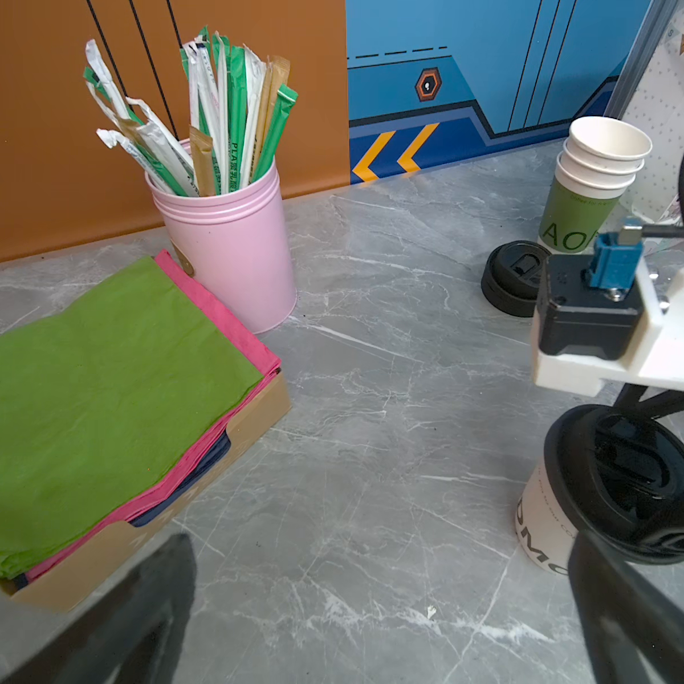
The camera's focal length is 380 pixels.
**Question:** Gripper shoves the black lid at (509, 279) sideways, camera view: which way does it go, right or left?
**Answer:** Right

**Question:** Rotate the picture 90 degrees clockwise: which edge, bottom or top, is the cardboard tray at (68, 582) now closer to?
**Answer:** Top

